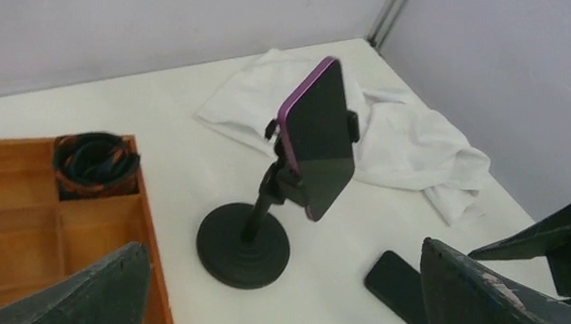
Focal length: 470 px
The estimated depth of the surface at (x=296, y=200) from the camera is 15.4 inches.
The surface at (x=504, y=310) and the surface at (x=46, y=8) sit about 23.7 inches from each other.
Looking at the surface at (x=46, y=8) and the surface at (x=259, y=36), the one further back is the surface at (x=259, y=36).
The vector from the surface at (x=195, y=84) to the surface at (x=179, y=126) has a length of 3.7 inches.
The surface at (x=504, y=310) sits 3.5 inches from the camera.
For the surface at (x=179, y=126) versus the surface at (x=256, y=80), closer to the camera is the surface at (x=179, y=126).
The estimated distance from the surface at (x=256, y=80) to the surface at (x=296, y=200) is 15.5 inches.
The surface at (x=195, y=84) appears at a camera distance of 27.9 inches.
